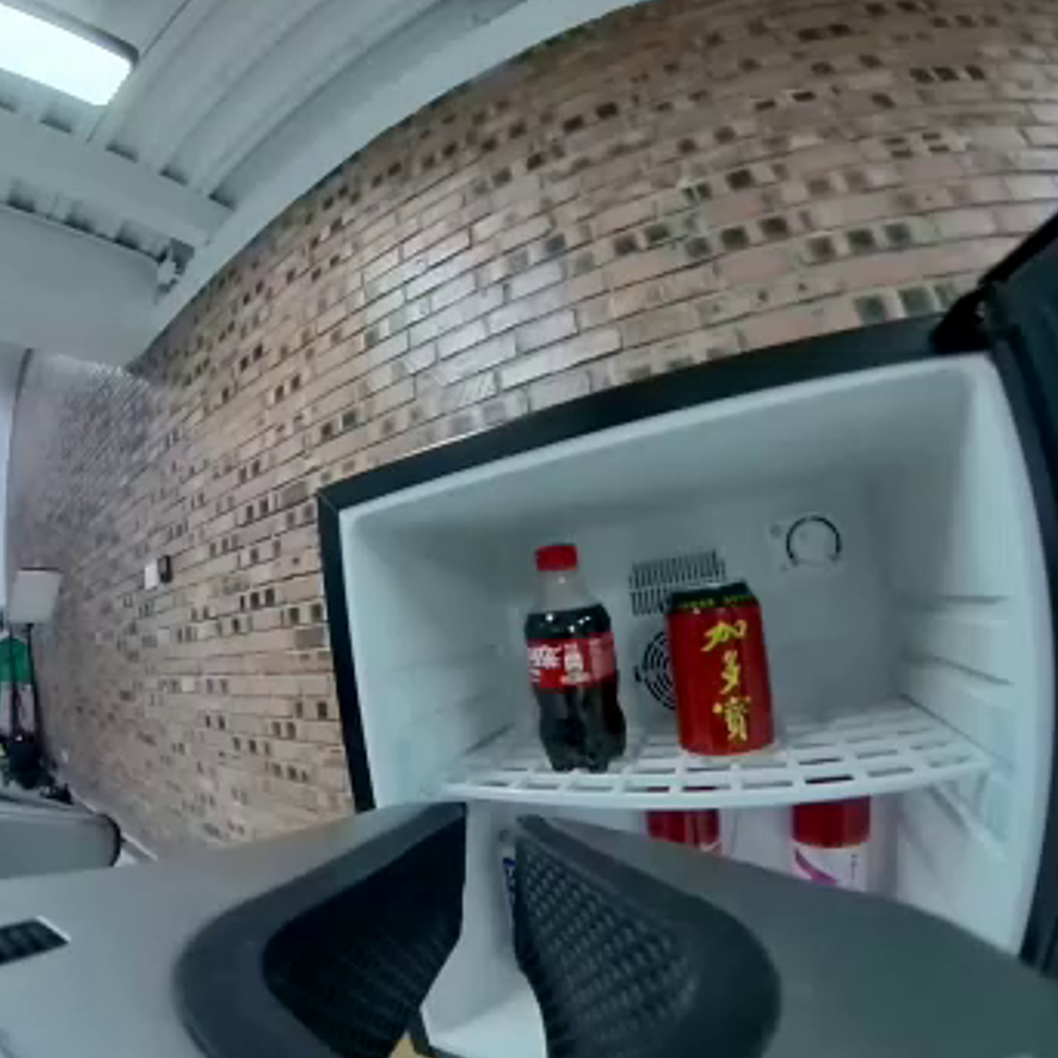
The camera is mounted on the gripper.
Set the gripper width for the red can: how wide is it, in centimetres? Answer in JSON.
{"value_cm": 5.9}
Taking depth into account, what's the distance between the red can at (717, 670) and the cola bottle at (572, 658), in centimetres? Answer in JSON.
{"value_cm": 9.3}
